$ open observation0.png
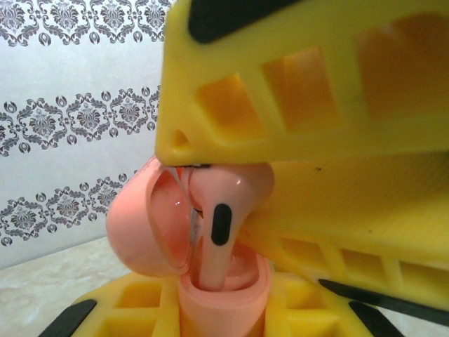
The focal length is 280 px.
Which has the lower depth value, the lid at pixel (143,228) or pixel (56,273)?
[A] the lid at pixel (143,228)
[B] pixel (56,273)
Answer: [A]
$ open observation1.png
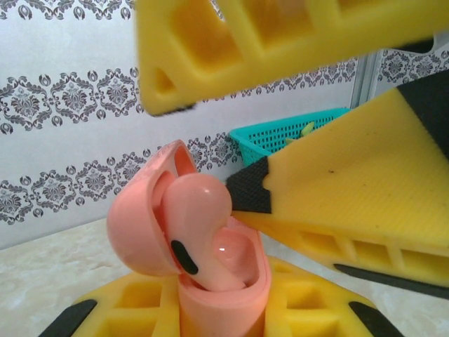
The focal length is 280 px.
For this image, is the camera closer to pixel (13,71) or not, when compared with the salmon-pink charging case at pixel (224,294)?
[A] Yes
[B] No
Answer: [B]
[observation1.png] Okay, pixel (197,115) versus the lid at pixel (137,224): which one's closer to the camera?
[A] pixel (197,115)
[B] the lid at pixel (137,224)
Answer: [B]
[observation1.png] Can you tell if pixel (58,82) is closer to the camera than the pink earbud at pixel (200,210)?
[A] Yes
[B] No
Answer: [B]
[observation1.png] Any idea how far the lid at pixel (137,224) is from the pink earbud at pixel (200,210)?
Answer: 12 millimeters
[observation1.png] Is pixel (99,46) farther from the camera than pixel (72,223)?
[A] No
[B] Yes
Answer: [A]
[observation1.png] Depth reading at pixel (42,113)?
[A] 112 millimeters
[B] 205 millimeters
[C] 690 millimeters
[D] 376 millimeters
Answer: [D]
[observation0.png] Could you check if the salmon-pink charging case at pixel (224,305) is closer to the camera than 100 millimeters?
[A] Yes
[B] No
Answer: [A]
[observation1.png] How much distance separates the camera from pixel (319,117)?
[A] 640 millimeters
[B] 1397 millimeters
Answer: [A]
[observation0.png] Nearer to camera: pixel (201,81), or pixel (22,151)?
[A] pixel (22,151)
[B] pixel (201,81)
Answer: [B]
